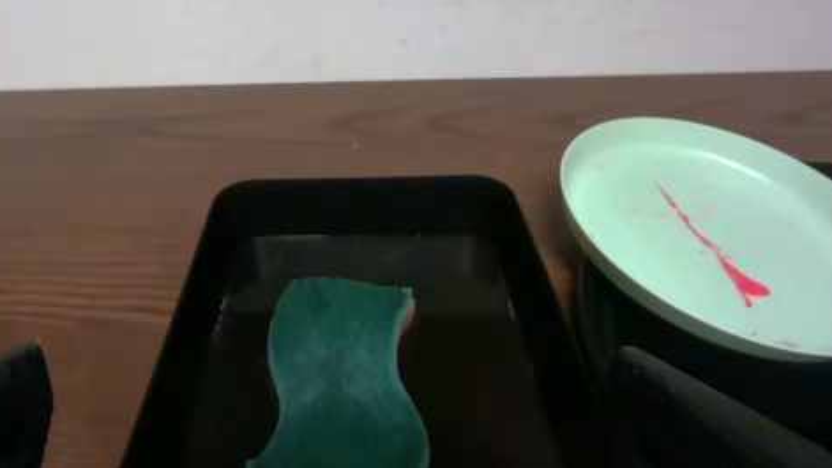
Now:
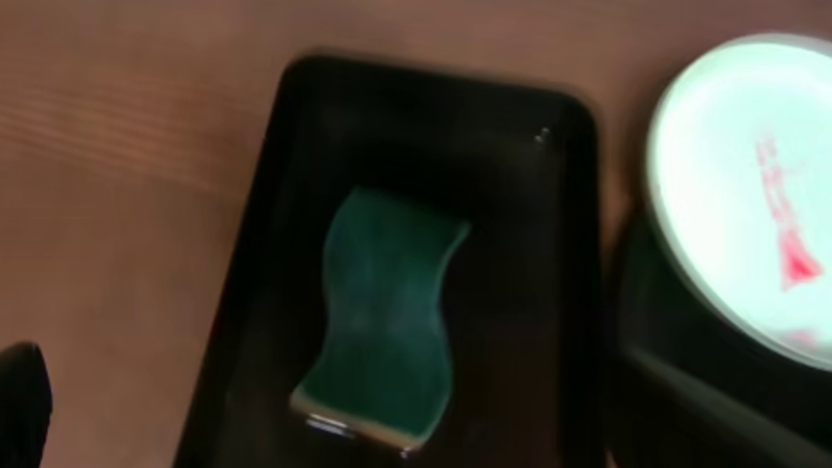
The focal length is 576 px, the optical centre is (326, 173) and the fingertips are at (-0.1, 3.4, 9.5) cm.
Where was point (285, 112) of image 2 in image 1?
[217, 229]
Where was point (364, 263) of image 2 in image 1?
[309, 338]
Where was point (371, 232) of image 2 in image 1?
[313, 309]
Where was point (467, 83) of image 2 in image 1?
[387, 182]
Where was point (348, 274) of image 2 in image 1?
[293, 352]
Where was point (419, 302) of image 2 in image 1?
[376, 365]
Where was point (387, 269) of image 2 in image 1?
[334, 338]
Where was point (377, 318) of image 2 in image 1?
[330, 387]
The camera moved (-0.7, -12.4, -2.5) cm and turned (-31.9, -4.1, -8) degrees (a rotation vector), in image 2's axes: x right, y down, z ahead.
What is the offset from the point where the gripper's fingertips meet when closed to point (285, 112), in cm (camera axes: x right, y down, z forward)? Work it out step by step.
In image 1: (217, 229)
Lens distortion: small
Corrected for the turn = (217, 229) rotated by (31.9, 4.1, 8) degrees = (267, -125)
Parallax in y = -125 - 112 = -237 px
Pixels from centre = -125 - 173 = -298 px
Depth = (focal length · move down - pixels from centre · move ahead) / parallax = (576 · (-12.4) - (-298) · (-2.5)) / (-237) = (-7142.4 - 745) / (-237) = -7887.4 / (-237) = 33.3 cm
Right of the camera = (x - centre x) · depth / focal length = (285 - 326) · 33.3 / 576 = -2.4 cm
Down from the camera = (y - centre y) · depth / focal length = (112 - 173) · 33.3 / 576 = -3.5 cm
From the fingertips = (right, down, depth) - fingertips = (-2.4, -3.5, 33.3) - (-0.1, 3.4, 9.5) = (-2.3, -6.9, 23.8) cm
Between the fingers? no
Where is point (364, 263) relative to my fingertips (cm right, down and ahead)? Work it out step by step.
In image 1: (309, 338)
Lens distortion: small
Corrected for the turn = (309, 338) rotated by (31.9, 4.1, 8) degrees = (351, 9)
Parallax in y = 9 - 263 = -254 px
Pixels from centre = 9 - 173 = -164 px
Depth = (focal length · move down - pixels from centre · move ahead) / parallax = (576 · (-12.4) - (-164) · (-2.5)) / (-254) = (-7142.4 - 410) / (-254) = -7552.4 / (-254) = 29.7 cm
Right of the camera = (x - centre x) · depth / focal length = (364 - 326) · 29.7 / 576 = 2.0 cm
Down from the camera = (y - centre y) · depth / focal length = (263 - 173) · 29.7 / 576 = 4.6 cm
From the fingertips = (right, down, depth) - fingertips = (2.0, 4.6, 29.7) - (-0.1, 3.4, 9.5) = (2.1, 1.2, 20.2) cm
Between the fingers? no
